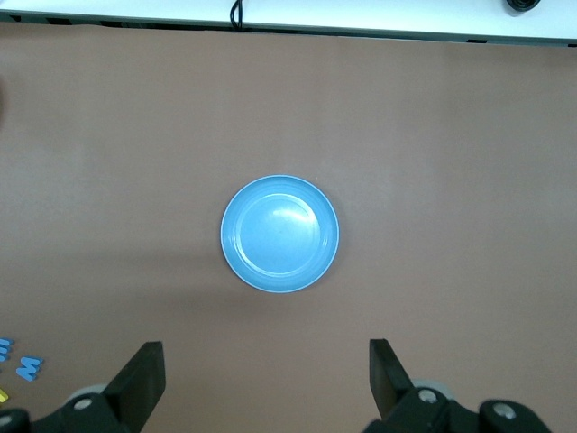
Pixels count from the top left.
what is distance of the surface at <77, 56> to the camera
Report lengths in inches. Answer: 23.8 inches.
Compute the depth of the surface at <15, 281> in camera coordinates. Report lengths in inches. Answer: 23.6 inches.
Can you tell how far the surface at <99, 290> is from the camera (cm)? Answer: 60.1 centimetres.
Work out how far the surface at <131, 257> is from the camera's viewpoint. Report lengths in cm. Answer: 60.3 centimetres.
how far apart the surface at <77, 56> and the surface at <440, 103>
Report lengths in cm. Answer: 64.3 centimetres.
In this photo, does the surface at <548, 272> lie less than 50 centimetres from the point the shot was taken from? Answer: No.
